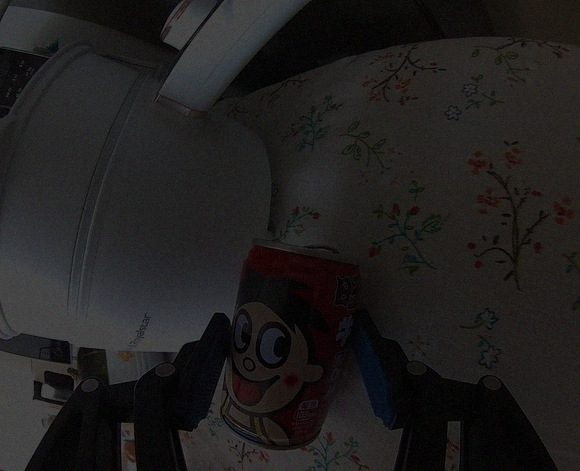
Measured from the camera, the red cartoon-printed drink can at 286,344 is 7.6 cm away.
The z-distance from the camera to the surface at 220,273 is 15.1 cm.
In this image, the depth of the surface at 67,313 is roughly 10.3 cm.
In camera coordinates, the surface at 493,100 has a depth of 8.8 cm.
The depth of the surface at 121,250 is 11.0 cm.
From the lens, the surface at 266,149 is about 21.2 cm away.
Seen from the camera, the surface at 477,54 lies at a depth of 9.2 cm.
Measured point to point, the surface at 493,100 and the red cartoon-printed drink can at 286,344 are 13.9 cm apart.
